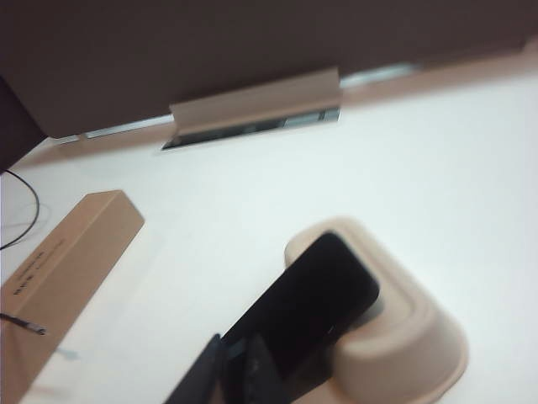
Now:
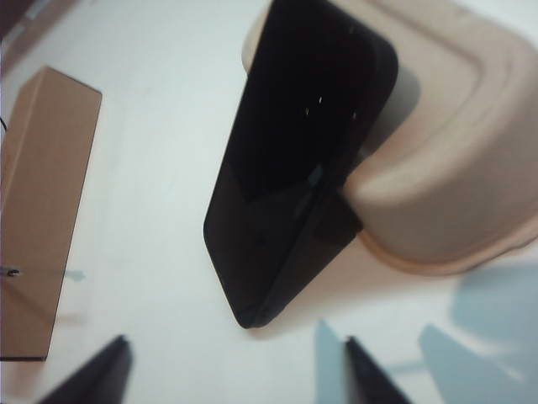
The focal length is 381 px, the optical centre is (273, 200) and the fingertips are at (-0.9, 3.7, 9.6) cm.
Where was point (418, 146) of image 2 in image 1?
[381, 331]
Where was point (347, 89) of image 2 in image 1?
[351, 293]
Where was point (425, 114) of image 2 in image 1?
[386, 317]
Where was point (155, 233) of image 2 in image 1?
[163, 340]
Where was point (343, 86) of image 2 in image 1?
[349, 290]
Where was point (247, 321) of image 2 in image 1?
out of view
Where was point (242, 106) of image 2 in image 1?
[277, 284]
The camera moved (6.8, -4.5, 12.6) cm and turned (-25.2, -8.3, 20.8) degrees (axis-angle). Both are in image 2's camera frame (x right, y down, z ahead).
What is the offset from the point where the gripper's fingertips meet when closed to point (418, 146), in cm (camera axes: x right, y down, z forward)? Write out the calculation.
Match in image 1: (381, 331)
Lens distortion: small
With the camera's turn undone = (381, 331) rotated by (25.2, 8.3, -20.8) degrees = (450, 106)
Parallax in y = 106 - 146 = -40 px
Pixels from centre = 106 - 200 = -94 px
Depth = (focal length × move down - pixels from centre × move ahead) / parallax = (381 × (-4.5) - (-94) × 12.6) / (-40) = (-1714.5 - (-1184.4)) / (-40) = -530.1 / (-40) = 13.3 cm
Right of the camera = (x - centre x) × depth / focal length = (418 - 273) × 13.3 / 381 = 5.1 cm
Down from the camera = (y - centre y) × depth / focal length = (146 - 200) × 13.3 / 381 = -1.9 cm
From the fingertips = (right, down, depth) - fingertips = (5.1, -1.9, 13.3) - (-0.9, 3.7, 9.6) = (6.0, -5.6, 3.7) cm
Between the fingers? no
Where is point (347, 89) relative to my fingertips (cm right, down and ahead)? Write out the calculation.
Match in image 1: (351, 293)
Lens distortion: small
With the camera's turn undone = (351, 293) rotated by (25.2, 8.3, -20.8) degrees = (410, 80)
Parallax in x = 410 - 347 = 63 px
Pixels from centre = 410 - 273 = 137 px
Depth = (focal length × move right - pixels from centre × move ahead) / parallax = (381 × 6.8 - 137 × 12.6) / 63 = (2590.8 - 1726.2) / 63 = 864.6 / 63 = 13.7 cm
Right of the camera = (x - centre x) × depth / focal length = (347 - 273) × 13.7 / 381 = 2.7 cm
Down from the camera = (y - centre y) × depth / focal length = (89 - 200) × 13.7 / 381 = -4.0 cm
From the fingertips = (right, down, depth) - fingertips = (2.7, -4.0, 13.7) - (-0.9, 3.7, 9.6) = (3.6, -7.7, 4.1) cm
Between the fingers? no
